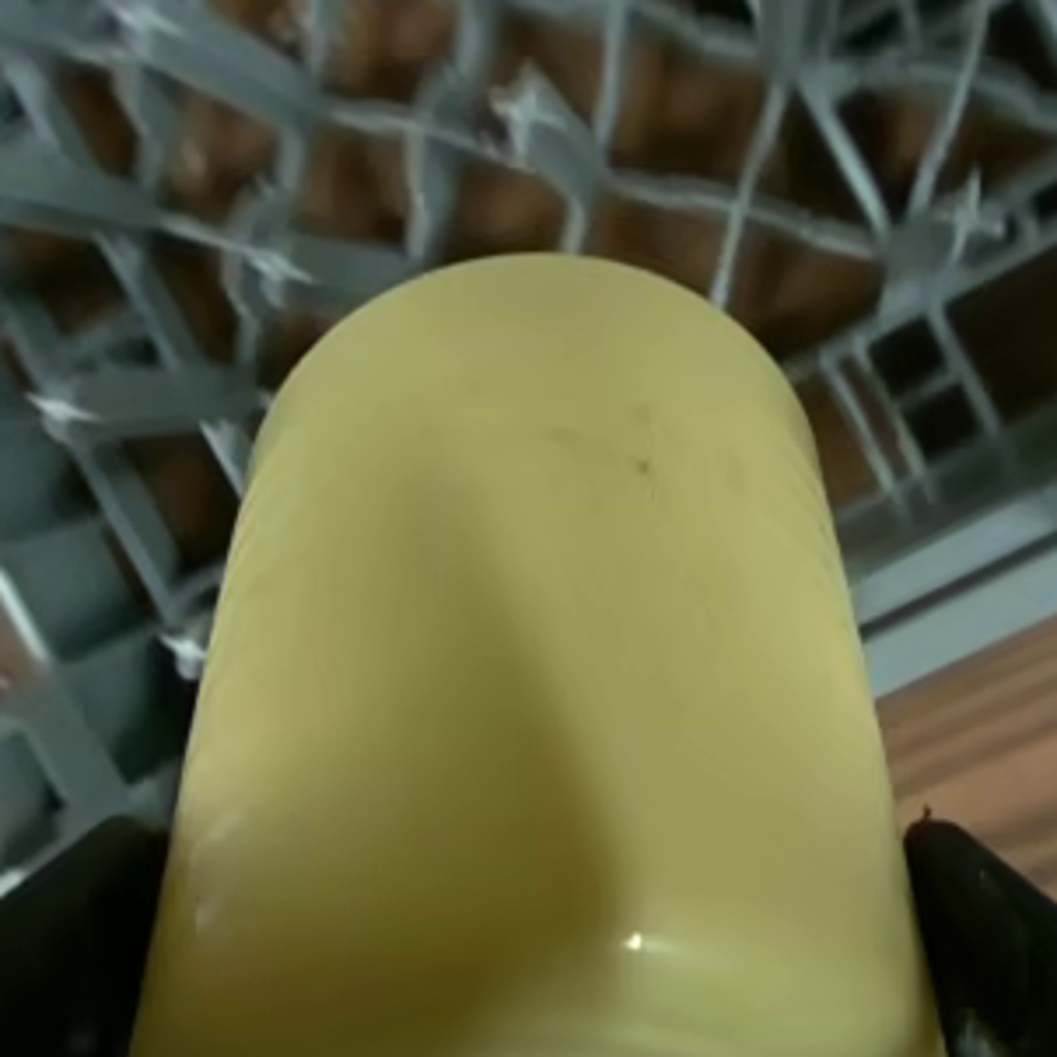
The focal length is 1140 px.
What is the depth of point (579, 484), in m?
0.094
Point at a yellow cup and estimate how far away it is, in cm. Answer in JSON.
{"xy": [540, 880], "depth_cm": 7.2}
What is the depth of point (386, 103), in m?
0.286
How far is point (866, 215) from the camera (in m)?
0.258
